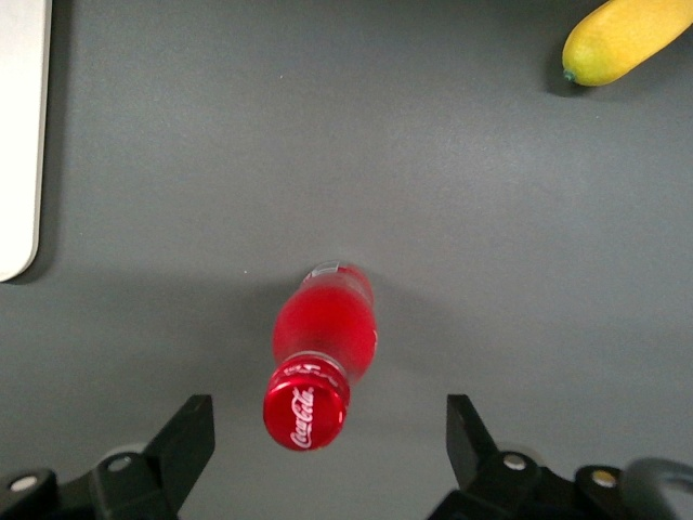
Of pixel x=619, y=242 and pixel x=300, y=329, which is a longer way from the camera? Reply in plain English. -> Of pixel x=619, y=242 and pixel x=300, y=329, the one farther from the camera is pixel x=619, y=242.
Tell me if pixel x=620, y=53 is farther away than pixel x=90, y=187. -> No
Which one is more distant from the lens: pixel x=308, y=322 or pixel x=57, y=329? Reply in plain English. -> Looking at pixel x=308, y=322 and pixel x=57, y=329, the one further back is pixel x=57, y=329.
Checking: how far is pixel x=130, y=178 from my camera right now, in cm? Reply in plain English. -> The camera is separated from pixel x=130, y=178 by 30.5 cm.
